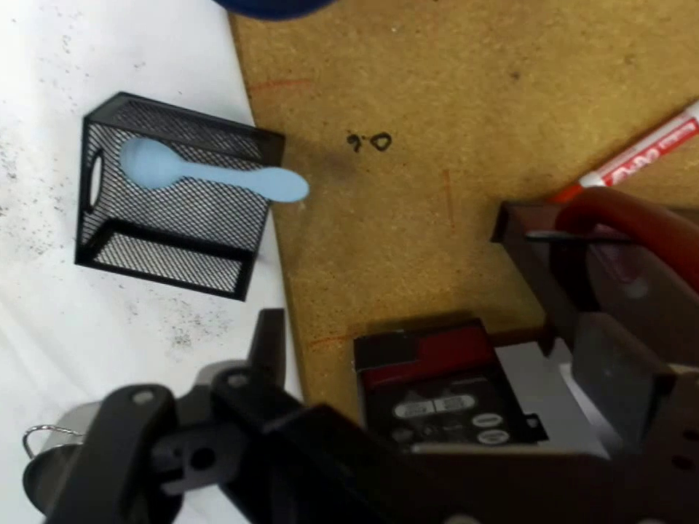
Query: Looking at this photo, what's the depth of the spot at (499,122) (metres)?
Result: 0.363 metres.
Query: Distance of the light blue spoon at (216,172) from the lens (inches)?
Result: 12.7 inches.
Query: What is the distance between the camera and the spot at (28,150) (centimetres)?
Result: 35.5 centimetres.
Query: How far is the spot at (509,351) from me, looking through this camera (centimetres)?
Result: 40.3 centimetres.
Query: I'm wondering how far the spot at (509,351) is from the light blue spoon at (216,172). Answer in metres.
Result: 0.248 metres.
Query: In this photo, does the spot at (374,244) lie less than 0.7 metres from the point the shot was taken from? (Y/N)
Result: Y.
